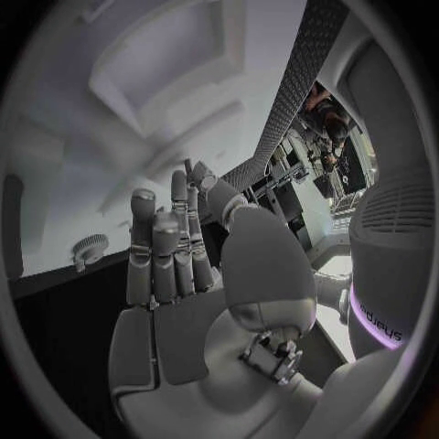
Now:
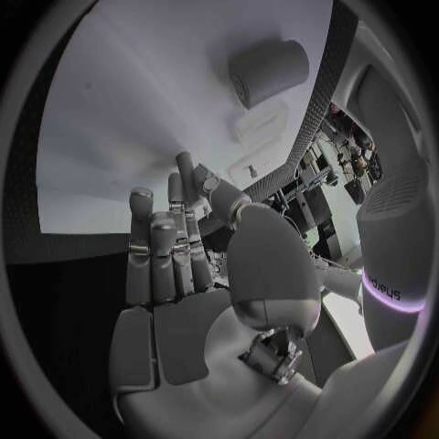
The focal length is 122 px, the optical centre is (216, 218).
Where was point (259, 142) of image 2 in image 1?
[194, 111]
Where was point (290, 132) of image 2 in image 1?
[260, 100]
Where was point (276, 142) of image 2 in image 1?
[235, 116]
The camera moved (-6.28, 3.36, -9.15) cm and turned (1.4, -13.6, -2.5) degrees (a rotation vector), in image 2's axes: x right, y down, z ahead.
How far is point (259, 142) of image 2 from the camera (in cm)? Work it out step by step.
Same point in image 1: (194, 111)
Lens distortion: too large to triangulate
Depth ≈ 17.4 cm
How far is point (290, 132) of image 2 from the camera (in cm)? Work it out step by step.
Same point in image 1: (260, 100)
Lens distortion: too large to triangulate
Depth ≈ 18.2 cm
